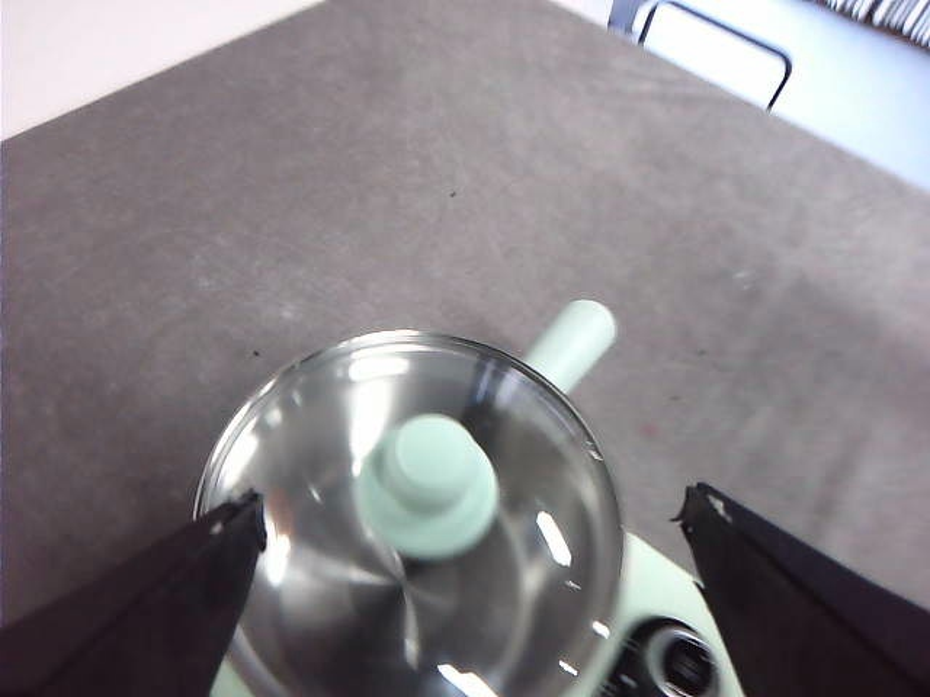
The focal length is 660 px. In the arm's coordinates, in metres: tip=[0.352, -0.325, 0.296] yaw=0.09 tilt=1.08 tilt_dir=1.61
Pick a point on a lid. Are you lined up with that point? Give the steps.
Lid: at (420, 508)
Going straight down, the gripper lands at: (445, 683)
Error right in the picture ≈ -0.011 m
Error up in the picture ≈ 0.043 m
Picture right, in the arm's axes = (cos(yaw), sin(yaw)) = (cos(0.09), sin(0.09)) = (0.996, 0.090)
Picture up, in the arm's axes = (-sin(yaw), cos(yaw)) = (-0.090, 0.996)
Move = error right * picture right + error up * picture up = -0.011 * (0.996, 0.090) + 0.043 * (-0.090, 0.996) = (-0.015, 0.042) m
Goal = tip + move = (0.352, -0.325) + (-0.015, 0.042) = (0.337, -0.283) m
Length of the move = sqrt((-0.015)^2 + 0.042^2) = 0.045 m
Lined up (within 0.02 m)? 0.045 >= 0.02, so no
